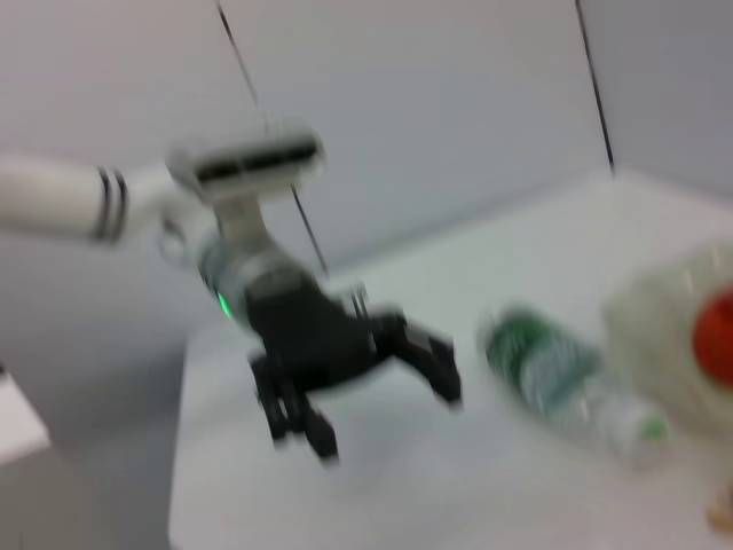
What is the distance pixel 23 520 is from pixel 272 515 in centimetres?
61.3

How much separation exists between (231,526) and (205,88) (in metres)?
0.511

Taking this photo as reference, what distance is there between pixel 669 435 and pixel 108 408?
72.3 cm

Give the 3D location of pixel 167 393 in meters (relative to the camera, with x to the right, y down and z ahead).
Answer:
(-0.271, 0.154, 0.918)

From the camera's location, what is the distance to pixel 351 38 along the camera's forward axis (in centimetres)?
81.7

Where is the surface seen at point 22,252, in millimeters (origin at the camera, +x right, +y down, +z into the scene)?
(-410, -28, 818)

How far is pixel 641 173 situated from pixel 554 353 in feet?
1.572

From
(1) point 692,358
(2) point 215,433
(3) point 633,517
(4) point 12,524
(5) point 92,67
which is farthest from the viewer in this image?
(4) point 12,524

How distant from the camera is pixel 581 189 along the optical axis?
895 mm

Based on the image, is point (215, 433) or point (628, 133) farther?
point (628, 133)

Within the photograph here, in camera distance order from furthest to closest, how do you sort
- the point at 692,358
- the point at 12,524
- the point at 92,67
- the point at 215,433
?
1. the point at 12,524
2. the point at 92,67
3. the point at 215,433
4. the point at 692,358

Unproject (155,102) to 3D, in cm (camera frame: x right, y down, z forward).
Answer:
(-25.2, -20.1, 80.7)

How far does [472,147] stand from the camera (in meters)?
0.889

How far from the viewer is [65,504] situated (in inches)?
37.30

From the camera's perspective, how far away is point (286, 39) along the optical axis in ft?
2.648

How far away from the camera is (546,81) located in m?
0.869

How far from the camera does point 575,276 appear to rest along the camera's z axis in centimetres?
68.6

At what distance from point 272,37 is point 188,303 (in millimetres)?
341

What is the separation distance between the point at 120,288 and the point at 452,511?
0.562 m

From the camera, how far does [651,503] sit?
40.3 cm

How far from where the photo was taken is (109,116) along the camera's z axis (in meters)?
0.802

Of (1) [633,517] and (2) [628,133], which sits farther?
(2) [628,133]

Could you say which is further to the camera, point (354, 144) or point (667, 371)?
point (354, 144)
